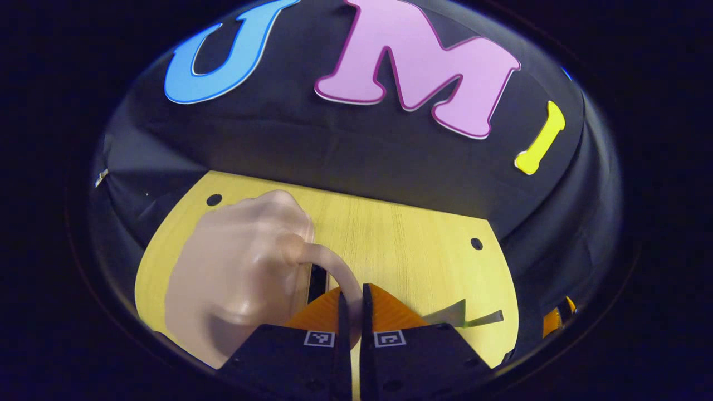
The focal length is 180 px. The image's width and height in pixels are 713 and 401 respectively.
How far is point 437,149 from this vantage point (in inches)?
13.78

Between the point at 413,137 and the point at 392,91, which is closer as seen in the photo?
the point at 392,91

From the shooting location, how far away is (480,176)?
391 mm

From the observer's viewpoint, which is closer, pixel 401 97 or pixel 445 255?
pixel 401 97

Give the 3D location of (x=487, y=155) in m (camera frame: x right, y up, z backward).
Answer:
(0.320, 0.136, -0.332)

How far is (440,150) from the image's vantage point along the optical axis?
1.151 ft

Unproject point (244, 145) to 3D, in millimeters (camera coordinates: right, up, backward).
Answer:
(-278, 166, -361)

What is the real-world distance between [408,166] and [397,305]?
0.376 metres

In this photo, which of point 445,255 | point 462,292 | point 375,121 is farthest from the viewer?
point 445,255

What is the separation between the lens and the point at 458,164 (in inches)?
14.78

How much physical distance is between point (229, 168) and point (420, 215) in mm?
647

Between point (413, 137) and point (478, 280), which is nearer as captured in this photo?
point (413, 137)

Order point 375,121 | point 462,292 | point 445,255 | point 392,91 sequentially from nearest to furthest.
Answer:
point 392,91, point 375,121, point 462,292, point 445,255

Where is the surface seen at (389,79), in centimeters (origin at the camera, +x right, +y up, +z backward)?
(5.8, 24.3, -23.0)

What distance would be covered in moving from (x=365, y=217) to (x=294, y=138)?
0.306 m

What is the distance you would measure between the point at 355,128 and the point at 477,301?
0.578 meters

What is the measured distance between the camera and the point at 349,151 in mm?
381

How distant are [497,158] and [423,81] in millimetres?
287

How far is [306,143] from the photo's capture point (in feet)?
1.192

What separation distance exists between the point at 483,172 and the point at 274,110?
519 mm

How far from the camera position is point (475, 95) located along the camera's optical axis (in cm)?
22.4

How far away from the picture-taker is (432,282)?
377mm

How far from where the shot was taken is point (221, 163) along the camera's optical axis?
0.431 metres
